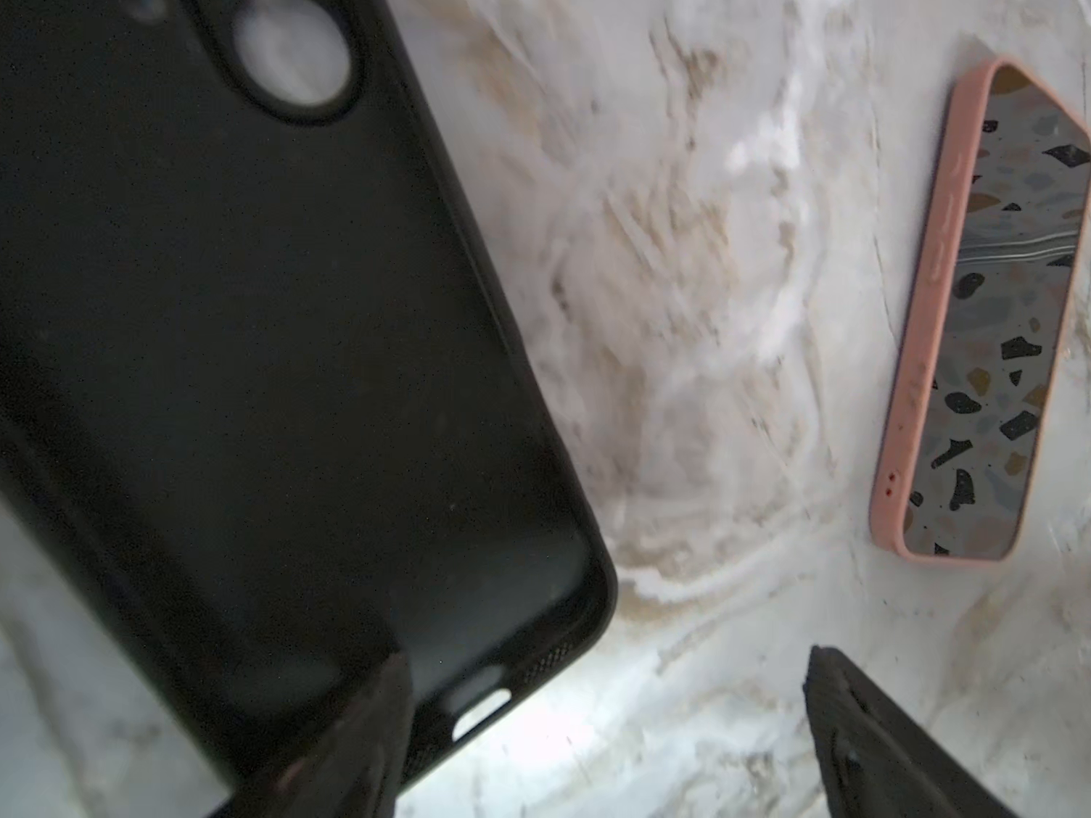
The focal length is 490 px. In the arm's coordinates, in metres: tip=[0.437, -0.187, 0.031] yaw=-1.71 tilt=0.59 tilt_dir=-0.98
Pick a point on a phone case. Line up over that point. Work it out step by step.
Phone case: pixel (222, 325)
Spot straight below the gripper: (561, 633)
Gap right in the image ~ -0.059 m
Gap up in the image ~ 0.065 m
Image right, in the arm's axes = (cos(yaw), sin(yaw)) = (cos(-1.71), sin(-1.71)) = (-0.139, -0.990)
Image up, in the arm's axes = (-sin(yaw), cos(yaw)) = (0.990, -0.139)
Move = gap right * image right + gap up * image up = -0.059 * (-0.139, -0.990) + 0.065 * (0.990, -0.139) = (0.073, 0.049) m
Target = tip + move = (0.437, -0.187) + (0.073, 0.049) = (0.510, -0.138) m
Distance to move = sqrt(0.073**2 + 0.049**2) = 0.088 m
Already lined up (within 0.02 m)? 0.088 >= 0.02, so no
